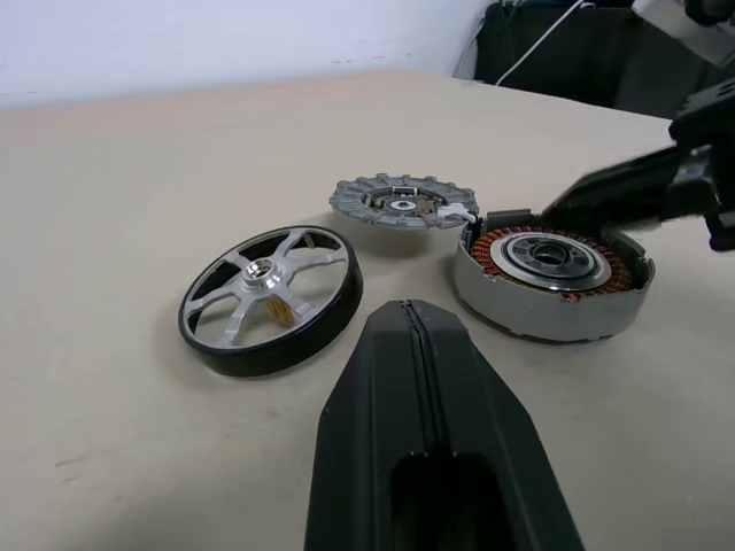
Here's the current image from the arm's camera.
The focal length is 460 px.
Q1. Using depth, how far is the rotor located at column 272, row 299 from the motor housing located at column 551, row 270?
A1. 5.0 inches

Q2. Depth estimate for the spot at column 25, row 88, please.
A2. 20.7 inches

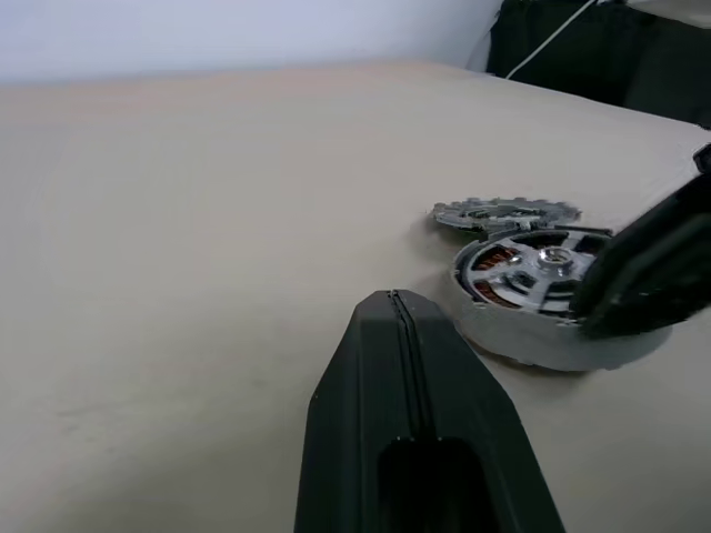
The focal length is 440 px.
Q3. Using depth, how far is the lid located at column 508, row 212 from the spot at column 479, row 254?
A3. 2.4 inches

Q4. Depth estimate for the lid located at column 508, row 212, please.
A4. 10.1 inches

